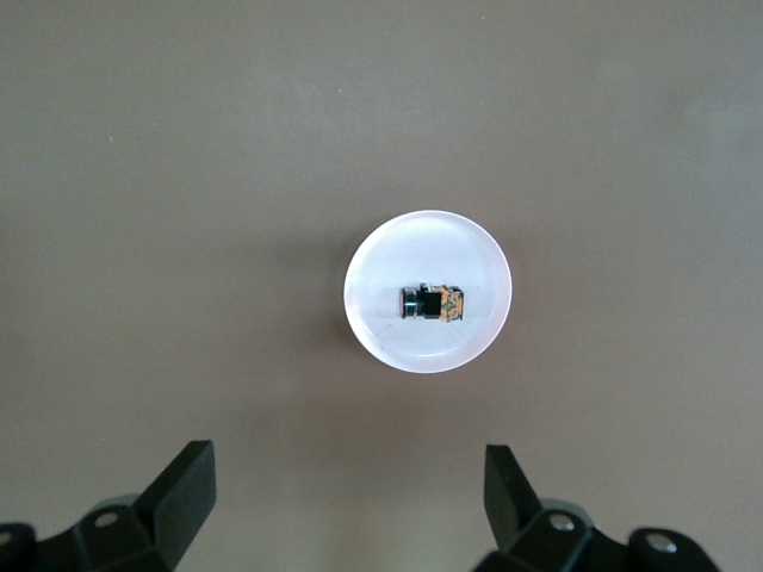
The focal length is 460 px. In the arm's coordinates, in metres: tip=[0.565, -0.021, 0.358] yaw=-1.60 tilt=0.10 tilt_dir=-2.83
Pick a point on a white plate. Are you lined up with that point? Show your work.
White plate: pixel (435, 247)
Going straight down, the gripper lands at: (360, 274)
Offset right in the image: about 0.084 m
Offset up in the image: about 0.027 m
Image right, in the arm's axes = (cos(yaw), sin(yaw)) = (cos(-1.60), sin(-1.60)) = (-0.029, -1.000)
Image up, in the arm's axes = (-sin(yaw), cos(yaw)) = (1.000, -0.029)
Move = offset right * image right + offset up * image up = 0.084 * (-0.029, -1.000) + 0.027 * (1.000, -0.029) = (0.025, -0.085) m
Target = tip + move = (0.565, -0.021) + (0.025, -0.085) = (0.590, -0.106) m
Distance to move = sqrt(0.025^2 + (-0.085)^2) = 0.089 m
Lined up (within 0.02 m)? 0.089 >= 0.02, so no
